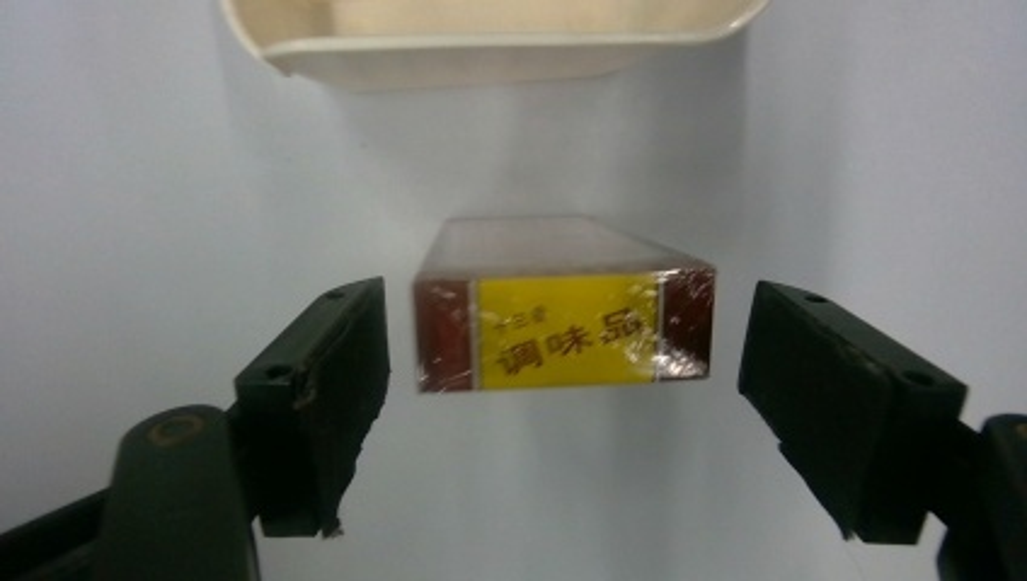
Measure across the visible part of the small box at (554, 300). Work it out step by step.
Actual size ≈ 5.7 cm
Edges: (415, 307), (713, 294)
Apparent size = √((713 - 415)² + (307 - 294)²) = 298 px
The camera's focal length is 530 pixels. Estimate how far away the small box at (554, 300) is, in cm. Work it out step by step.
Depth = focal length × actual size / apparent size = 530 × 5.7 / 298 = 10.1 cm
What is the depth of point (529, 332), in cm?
10.2
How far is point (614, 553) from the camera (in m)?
0.255
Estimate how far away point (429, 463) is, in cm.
23.8
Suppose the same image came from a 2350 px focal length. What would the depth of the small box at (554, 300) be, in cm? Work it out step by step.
Depth = focal length × actual size / apparent size = 2350 × 5.7 / 298 = 44.9 cm
